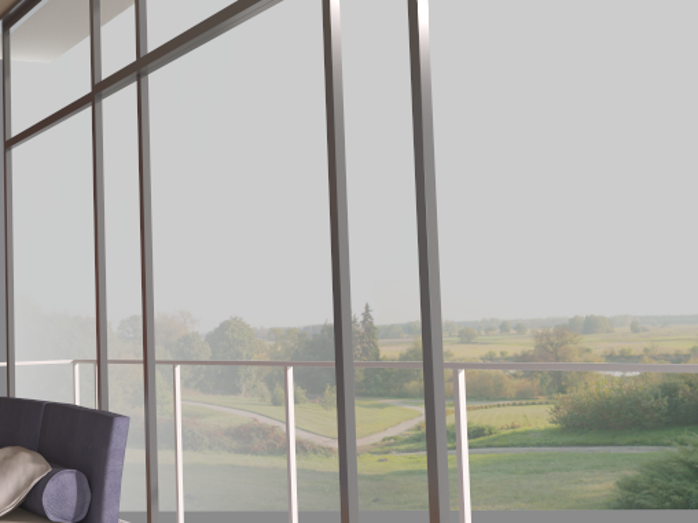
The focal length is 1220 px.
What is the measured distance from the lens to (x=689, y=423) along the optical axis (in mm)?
23577

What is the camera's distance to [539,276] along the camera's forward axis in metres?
24.1

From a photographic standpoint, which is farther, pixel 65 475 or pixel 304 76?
pixel 304 76

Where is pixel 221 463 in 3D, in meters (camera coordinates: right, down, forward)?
(-2.60, 4.12, 24.85)

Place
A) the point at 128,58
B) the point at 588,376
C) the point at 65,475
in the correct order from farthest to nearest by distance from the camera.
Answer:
the point at 128,58
the point at 588,376
the point at 65,475

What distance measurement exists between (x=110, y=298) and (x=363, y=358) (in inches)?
216

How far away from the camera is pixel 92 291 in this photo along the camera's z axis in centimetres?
2546

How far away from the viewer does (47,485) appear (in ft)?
14.0

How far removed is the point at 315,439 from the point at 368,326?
8.32 feet

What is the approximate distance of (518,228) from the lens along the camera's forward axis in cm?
2423

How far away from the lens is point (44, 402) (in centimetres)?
505

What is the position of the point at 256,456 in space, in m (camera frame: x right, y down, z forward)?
(-1.89, 3.96, 24.76)

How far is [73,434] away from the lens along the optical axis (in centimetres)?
463

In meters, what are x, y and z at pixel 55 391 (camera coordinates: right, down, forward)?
(-6.19, 2.76, 25.46)

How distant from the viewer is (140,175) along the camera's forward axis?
17.4 feet

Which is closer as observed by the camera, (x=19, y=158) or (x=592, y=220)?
(x=592, y=220)

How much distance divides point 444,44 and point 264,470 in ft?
30.7

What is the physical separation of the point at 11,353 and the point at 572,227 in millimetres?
18132

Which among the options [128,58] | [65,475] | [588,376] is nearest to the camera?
[65,475]

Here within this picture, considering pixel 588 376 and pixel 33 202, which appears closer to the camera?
pixel 588 376

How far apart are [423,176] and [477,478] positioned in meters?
21.3

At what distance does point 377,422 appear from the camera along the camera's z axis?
80.2 feet

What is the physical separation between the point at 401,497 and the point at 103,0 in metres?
18.6
